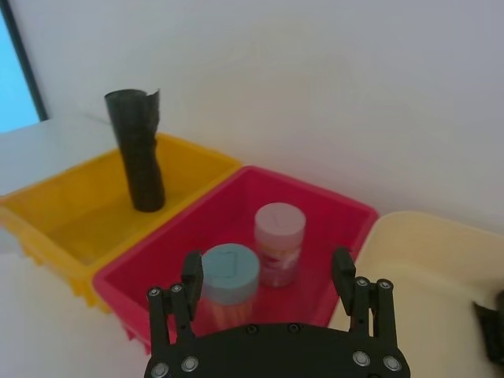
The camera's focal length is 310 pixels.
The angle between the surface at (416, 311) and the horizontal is 2°.
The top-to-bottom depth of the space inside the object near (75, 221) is 6.7 cm.
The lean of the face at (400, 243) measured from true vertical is 6°.
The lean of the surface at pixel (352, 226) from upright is 4°.
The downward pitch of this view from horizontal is 35°.
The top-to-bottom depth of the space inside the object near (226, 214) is 7.0 cm.
